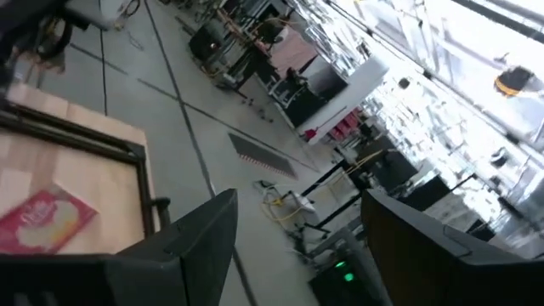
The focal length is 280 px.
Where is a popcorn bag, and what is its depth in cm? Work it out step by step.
Pixel: (40, 224)
Opposite edges: (26, 199), (59, 248)
Apparent span = sqrt((59 - 26)^2 + (248 - 199)^2) = 59 px
Physical span: about 11.2 cm
Distance from the camera = focal length * physical span / apparent span = 280 * 11.2 / 59 = 53.2 cm
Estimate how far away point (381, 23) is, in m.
4.976
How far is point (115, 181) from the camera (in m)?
0.684
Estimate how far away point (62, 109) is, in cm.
71.3
